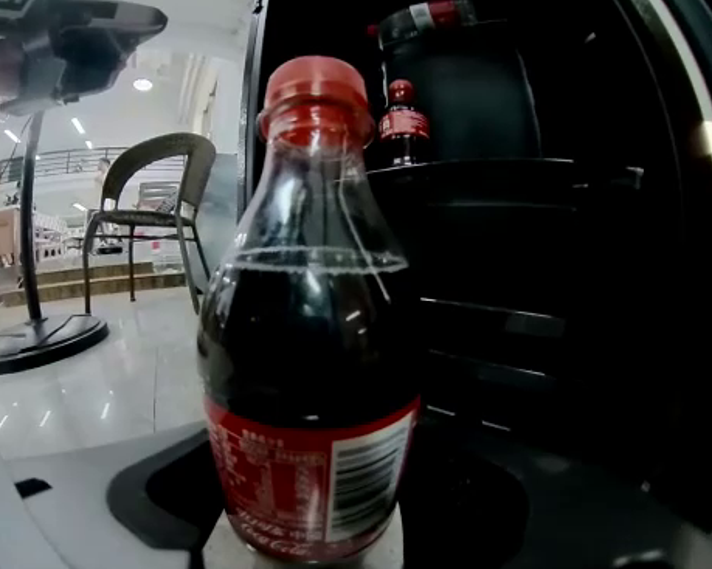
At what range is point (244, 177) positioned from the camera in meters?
0.228

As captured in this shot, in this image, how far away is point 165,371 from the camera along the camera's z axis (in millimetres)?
309

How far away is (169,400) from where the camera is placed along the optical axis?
9.28 inches

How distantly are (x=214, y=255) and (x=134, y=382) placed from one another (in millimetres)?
1041

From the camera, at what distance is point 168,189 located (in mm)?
2113

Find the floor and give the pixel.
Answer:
(75, 385)

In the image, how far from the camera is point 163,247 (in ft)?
4.549

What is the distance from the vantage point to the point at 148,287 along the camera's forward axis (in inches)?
49.86

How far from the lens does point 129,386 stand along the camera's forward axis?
0.784 ft

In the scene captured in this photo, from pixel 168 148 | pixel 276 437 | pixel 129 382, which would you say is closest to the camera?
pixel 276 437

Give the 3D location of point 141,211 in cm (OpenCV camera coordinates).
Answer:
(-69.9, -26.9, 57.1)

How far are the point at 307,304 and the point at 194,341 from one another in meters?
0.572

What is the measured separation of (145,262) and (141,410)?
1.862m

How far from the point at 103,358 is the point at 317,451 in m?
0.580

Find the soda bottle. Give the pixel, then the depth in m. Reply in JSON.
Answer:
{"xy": [304, 306], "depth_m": 0.046}

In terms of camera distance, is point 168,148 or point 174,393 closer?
point 174,393

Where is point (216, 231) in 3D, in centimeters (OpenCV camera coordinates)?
(-76.0, -31.0, 113.7)

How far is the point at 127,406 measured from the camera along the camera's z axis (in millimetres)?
196

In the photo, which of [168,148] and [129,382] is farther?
[168,148]
